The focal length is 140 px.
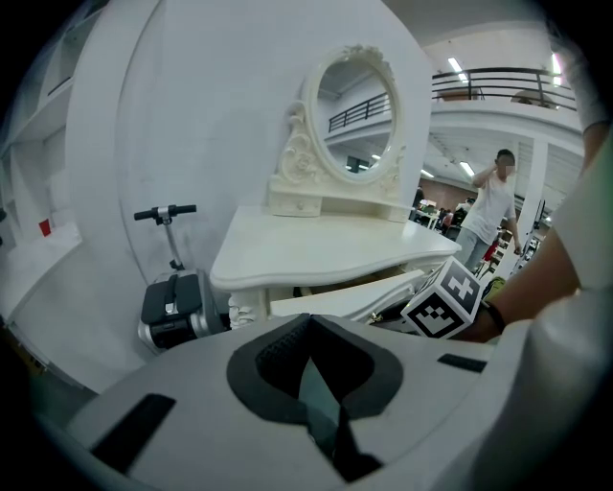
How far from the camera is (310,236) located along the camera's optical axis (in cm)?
36.5

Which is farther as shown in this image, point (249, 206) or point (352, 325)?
point (249, 206)

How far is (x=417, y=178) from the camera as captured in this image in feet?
2.672

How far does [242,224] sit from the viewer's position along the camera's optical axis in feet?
1.246

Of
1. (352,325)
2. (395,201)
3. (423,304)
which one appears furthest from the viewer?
(395,201)

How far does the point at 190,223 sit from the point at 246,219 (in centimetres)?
31.5

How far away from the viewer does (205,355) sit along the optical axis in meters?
0.050

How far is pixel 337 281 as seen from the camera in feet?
0.808

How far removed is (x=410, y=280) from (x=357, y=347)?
338 mm

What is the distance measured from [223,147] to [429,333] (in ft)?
2.393

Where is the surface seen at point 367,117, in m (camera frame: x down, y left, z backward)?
(-3.491, -1.630, -3.057)

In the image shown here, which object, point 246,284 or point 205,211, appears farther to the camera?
point 205,211

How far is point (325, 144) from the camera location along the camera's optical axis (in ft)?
1.662

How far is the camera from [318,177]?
0.574 meters

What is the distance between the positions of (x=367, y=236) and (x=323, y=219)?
0.174 meters

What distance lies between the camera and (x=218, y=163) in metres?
0.453

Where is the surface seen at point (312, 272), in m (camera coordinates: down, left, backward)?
(0.047, -0.008, -0.234)
